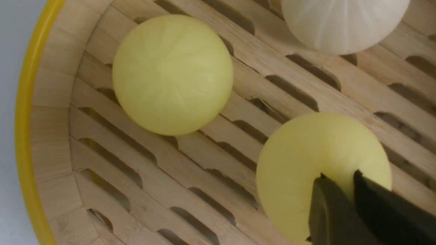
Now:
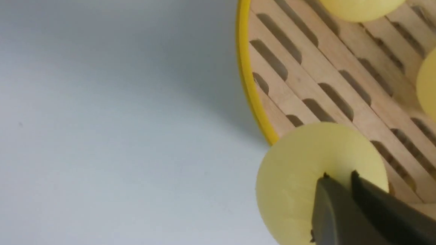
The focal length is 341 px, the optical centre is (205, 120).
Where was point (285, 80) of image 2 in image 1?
[129, 211]
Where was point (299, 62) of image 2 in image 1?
[140, 187]
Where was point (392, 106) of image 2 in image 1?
[259, 222]
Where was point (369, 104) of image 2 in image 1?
[234, 224]
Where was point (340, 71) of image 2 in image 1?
[190, 188]
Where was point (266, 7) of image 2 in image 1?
[87, 131]
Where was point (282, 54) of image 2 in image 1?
[119, 182]
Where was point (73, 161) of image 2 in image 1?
out of view
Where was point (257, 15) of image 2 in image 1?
[79, 140]
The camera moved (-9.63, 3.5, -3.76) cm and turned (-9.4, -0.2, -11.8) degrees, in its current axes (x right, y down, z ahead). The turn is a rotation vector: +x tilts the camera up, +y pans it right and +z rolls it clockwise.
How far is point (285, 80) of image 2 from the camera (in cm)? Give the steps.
In image 1: (129, 211)
Lens distortion: small
Corrected for the turn = (129, 211) rotated by (9.4, 0.2, 11.8) degrees = (121, 137)
Shift in x = 121 - 285 = -164 px
Pixels from centre = 121 - 205 = -84 px
Depth = (focal length × move right - pixels from centre × move ahead) / shift = (341 × (-9.63) - (-84) × (-3.76)) / (-164) = (-3283.83 - 315.84) / (-164) = -3599.67 / (-164) = 21.9 cm
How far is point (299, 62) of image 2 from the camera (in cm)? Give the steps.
In image 1: (140, 187)
Lens distortion: small
Corrected for the turn = (140, 187) rotated by (9.4, 0.2, 11.8) degrees = (136, 116)
Shift in x = 136 - 299 = -163 px
Pixels from centre = 136 - 205 = -69 px
Depth = (focal length × move right - pixels from centre × move ahead) / shift = (341 × (-9.63) - (-69) × (-3.76)) / (-163) = (-3283.83 - 259.44) / (-163) = -3543.27 / (-163) = 21.7 cm
